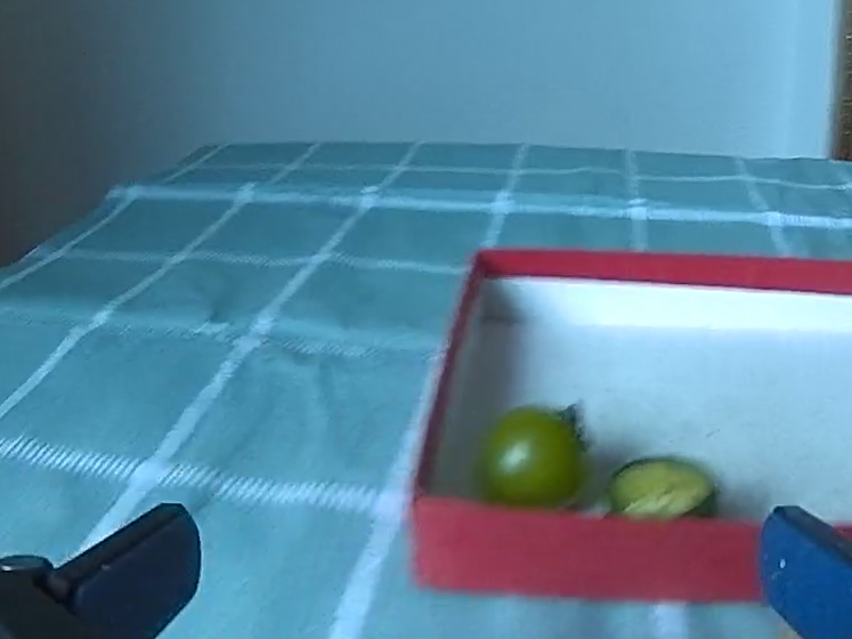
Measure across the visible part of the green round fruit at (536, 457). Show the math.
Physical span ≈ 3.1 cm
Edges: (480, 457), (585, 457)
Span in pixels = 585 − 480 = 105 px
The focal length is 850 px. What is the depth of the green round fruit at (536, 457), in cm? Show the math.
Depth = focal length × physical span ÷ span in pixels = 850 × 3.1 ÷ 105 = 25.1 cm
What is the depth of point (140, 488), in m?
0.274
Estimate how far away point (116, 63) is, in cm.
81.0
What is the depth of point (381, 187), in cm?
59.6
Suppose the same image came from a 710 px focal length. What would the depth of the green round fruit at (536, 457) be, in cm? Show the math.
Depth = focal length × physical span ÷ span in pixels = 710 × 3.1 ÷ 105 = 21.0 cm
